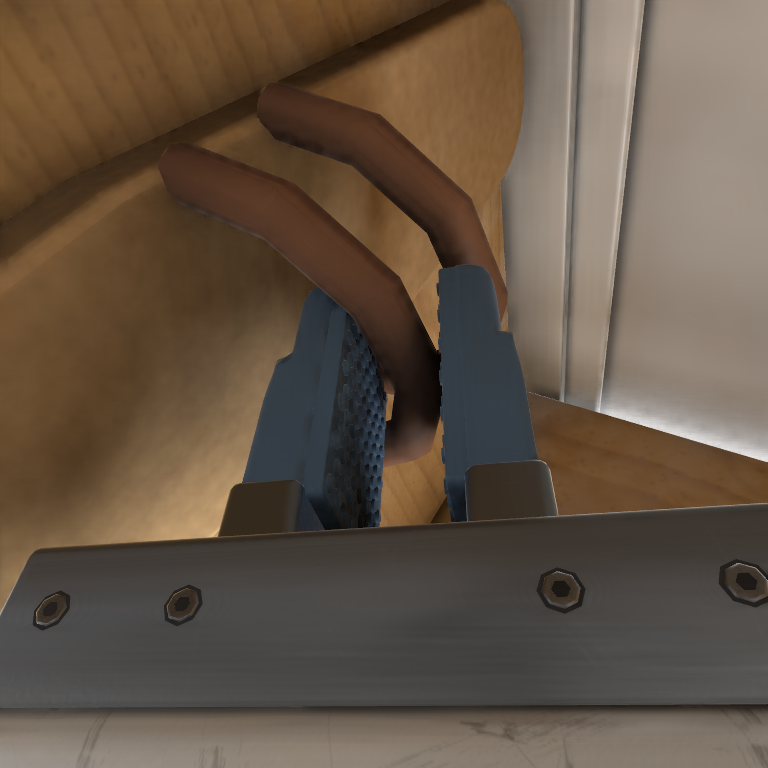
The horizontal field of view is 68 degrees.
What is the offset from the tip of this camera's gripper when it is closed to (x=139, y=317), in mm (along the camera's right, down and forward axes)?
(-55, -3, -16)

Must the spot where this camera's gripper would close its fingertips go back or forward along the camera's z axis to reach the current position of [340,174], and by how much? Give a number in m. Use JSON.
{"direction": "forward", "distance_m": 0.023}

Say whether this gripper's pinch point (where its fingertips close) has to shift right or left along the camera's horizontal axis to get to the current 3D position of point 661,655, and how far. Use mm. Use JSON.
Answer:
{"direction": "right", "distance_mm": 20}

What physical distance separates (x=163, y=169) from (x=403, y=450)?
0.257 feet

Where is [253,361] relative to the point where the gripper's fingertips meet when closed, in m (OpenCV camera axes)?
(-0.039, 0.004, 0.015)

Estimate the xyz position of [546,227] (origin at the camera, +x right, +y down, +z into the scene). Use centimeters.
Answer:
(8.9, -8.5, 30.9)

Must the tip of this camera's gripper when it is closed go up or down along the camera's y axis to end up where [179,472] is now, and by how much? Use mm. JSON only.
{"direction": "down", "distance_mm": 31}

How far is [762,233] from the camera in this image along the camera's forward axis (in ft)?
0.864

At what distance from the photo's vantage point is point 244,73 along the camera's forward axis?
5.71 inches

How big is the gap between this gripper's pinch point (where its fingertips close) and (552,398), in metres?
0.294

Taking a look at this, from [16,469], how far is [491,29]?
19.9 centimetres

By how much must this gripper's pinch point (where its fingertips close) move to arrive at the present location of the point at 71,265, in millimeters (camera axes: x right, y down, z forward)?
(-61, -11, -30)

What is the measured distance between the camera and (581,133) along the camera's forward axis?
10.59 inches

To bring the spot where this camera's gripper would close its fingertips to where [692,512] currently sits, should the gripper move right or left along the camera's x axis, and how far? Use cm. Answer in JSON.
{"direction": "right", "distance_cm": 2.8}

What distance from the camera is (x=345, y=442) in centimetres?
9.9

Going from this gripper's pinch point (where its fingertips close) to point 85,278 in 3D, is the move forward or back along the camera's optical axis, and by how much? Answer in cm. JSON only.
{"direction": "back", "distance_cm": 2.7}

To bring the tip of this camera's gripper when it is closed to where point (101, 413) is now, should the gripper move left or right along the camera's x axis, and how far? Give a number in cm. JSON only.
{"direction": "left", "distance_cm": 6.3}

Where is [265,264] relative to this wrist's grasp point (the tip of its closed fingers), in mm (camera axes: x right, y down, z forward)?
(-35, -19, 9)

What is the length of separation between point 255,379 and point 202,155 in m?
0.058

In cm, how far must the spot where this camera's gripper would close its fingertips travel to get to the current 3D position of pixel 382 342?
2.3
